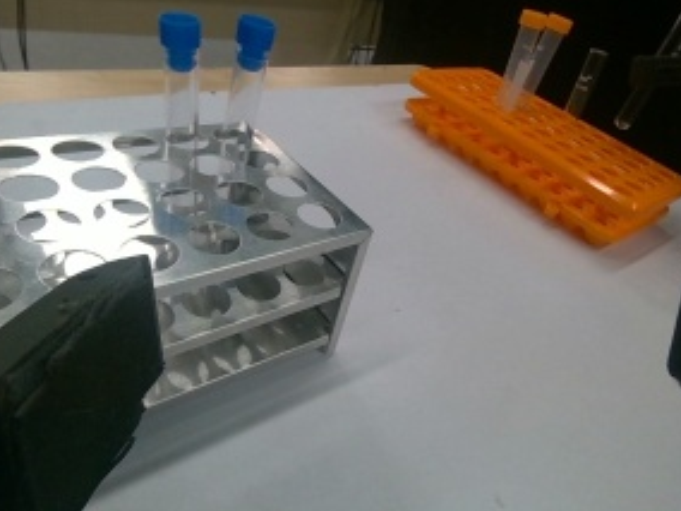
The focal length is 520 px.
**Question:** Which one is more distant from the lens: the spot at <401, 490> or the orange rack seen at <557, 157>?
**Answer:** orange rack seen at <557, 157>

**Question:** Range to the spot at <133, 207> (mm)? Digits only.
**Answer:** 190

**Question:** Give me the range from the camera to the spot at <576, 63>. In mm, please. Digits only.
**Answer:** 1205

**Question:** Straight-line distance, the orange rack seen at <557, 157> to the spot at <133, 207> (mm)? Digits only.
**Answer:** 335

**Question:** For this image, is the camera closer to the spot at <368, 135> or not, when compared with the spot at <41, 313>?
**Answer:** no

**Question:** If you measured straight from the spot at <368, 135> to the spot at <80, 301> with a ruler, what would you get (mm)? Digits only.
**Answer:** 422

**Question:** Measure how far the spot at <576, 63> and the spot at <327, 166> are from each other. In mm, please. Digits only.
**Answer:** 1048

